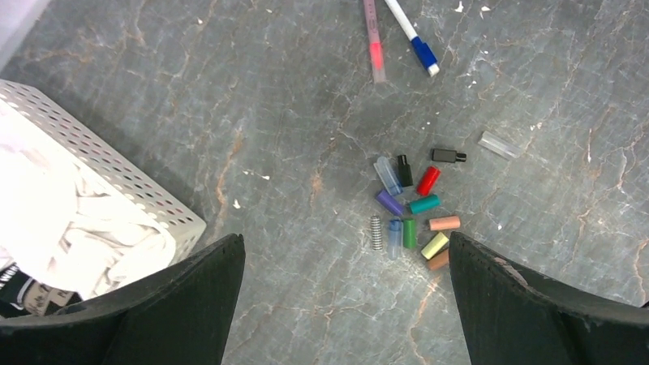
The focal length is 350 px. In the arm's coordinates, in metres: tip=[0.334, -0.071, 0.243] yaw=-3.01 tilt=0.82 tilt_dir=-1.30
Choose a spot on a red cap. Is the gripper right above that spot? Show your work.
Red cap: at (433, 172)
Where the gripper would land: (378, 197)
Offset right in the image ≈ 0.057 m
Offset up in the image ≈ 0.027 m
Image right, in the arm's axes = (cos(yaw), sin(yaw)) = (cos(-3.01), sin(-3.01)) = (-0.991, -0.131)
Image up, in the arm's axes = (-sin(yaw), cos(yaw)) = (0.131, -0.991)
Move = offset right · image right + offset up · image up = 0.057 · (-0.991, -0.131) + 0.027 · (0.131, -0.991) = (-0.053, -0.034) m
New position = tip + move = (0.334, -0.071) + (-0.053, -0.034) = (0.281, -0.105) m
Length of the move = √((-0.053)² + (-0.034)²) = 0.063 m
Lined up (within 0.02 m)? 0.063 ≥ 0.02, so no
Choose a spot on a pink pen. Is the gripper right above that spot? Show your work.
Pink pen: at (378, 70)
Where the gripper would land: (378, 197)
Offset right in the image ≈ 0.000 m
Offset up in the image ≈ 0.131 m
Image right, in the arm's axes = (cos(yaw), sin(yaw)) = (cos(-3.01), sin(-3.01)) = (-0.991, -0.131)
Image up, in the arm's axes = (-sin(yaw), cos(yaw)) = (0.131, -0.991)
Move = offset right · image right + offset up · image up = 0.000 · (-0.991, -0.131) + 0.131 · (0.131, -0.991) = (0.017, -0.130) m
New position = tip + move = (0.334, -0.071) + (0.017, -0.130) = (0.351, -0.201) m
Length of the move = √(0.017² + (-0.130)²) = 0.131 m
Lined up (within 0.02 m)? 0.131 ≥ 0.02, so no
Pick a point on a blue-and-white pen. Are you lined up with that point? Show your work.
Blue-and-white pen: at (421, 49)
Where the gripper would land: (378, 197)
Offset right in the image ≈ 0.043 m
Offset up in the image ≈ 0.150 m
Image right, in the arm's axes = (cos(yaw), sin(yaw)) = (cos(-3.01), sin(-3.01)) = (-0.991, -0.131)
Image up, in the arm's axes = (-sin(yaw), cos(yaw)) = (0.131, -0.991)
Move = offset right · image right + offset up · image up = 0.043 · (-0.991, -0.131) + 0.150 · (0.131, -0.991) = (-0.023, -0.154) m
New position = tip + move = (0.334, -0.071) + (-0.023, -0.154) = (0.311, -0.225) m
Length of the move = √((-0.023)² + (-0.154)²) = 0.156 m
Lined up (within 0.02 m)? 0.156 ≥ 0.02, so no
